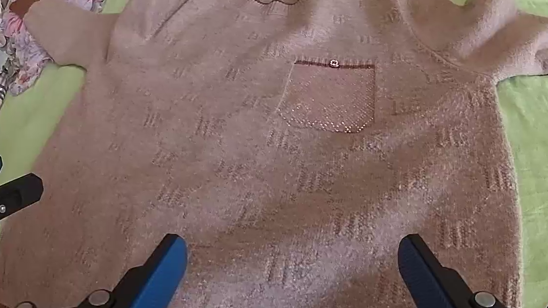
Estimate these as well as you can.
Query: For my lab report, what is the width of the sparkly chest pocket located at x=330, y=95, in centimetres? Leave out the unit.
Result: 7.6
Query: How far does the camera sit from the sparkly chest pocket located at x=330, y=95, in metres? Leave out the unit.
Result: 0.242
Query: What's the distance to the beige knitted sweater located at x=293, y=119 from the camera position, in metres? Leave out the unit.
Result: 0.232
